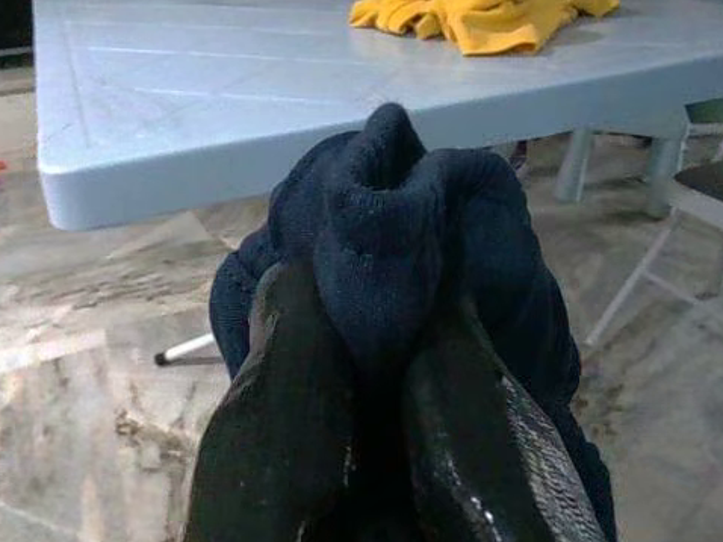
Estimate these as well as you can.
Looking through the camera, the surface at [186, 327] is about 4.3 feet away.
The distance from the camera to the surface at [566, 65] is 1.7 feet.
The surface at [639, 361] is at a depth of 4.2 feet.
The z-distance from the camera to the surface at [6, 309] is 4.4 feet.
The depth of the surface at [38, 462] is 3.3 feet.
